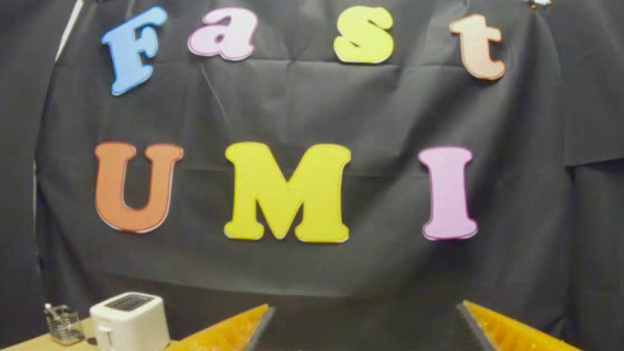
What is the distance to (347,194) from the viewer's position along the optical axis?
39.90 inches

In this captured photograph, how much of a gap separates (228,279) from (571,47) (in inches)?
55.71

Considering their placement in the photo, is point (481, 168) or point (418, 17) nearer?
point (481, 168)

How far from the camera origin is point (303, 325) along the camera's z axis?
958 millimetres

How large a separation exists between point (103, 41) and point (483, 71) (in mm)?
1395

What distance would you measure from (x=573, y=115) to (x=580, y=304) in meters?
0.698

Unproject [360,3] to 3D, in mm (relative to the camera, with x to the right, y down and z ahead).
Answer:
(154, -695, 1117)

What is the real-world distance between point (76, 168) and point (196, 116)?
493 millimetres

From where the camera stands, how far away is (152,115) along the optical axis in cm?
106.0

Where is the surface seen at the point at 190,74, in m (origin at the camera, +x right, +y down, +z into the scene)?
(-0.412, -0.375, 1.081)

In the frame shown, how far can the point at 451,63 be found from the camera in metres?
1.041

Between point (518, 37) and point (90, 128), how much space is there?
1559mm

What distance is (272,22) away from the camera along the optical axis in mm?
1120

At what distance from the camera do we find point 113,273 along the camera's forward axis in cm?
97.5

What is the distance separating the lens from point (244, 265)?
993mm

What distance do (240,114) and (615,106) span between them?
112.9cm

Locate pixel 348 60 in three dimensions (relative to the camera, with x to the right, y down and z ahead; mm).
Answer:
(109, -418, 1078)

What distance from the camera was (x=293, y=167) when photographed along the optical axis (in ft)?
3.397

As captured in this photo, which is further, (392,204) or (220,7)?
(220,7)

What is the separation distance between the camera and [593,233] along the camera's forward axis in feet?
2.565
